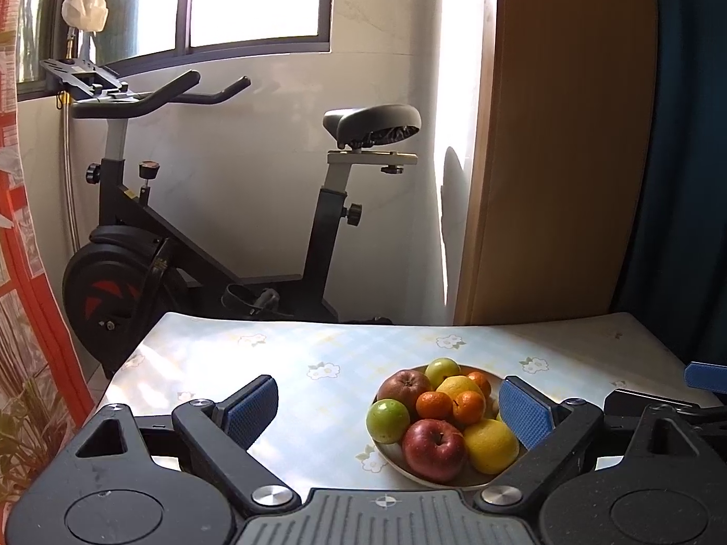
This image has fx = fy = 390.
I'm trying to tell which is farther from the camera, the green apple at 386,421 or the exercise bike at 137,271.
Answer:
It's the exercise bike.
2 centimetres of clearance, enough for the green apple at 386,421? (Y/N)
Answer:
N
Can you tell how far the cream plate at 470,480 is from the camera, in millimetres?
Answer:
Around 357 millimetres.
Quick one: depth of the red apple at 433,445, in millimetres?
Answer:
Approximately 344 millimetres.
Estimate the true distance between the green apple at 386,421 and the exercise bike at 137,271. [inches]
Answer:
Straight line: 32.7 inches.
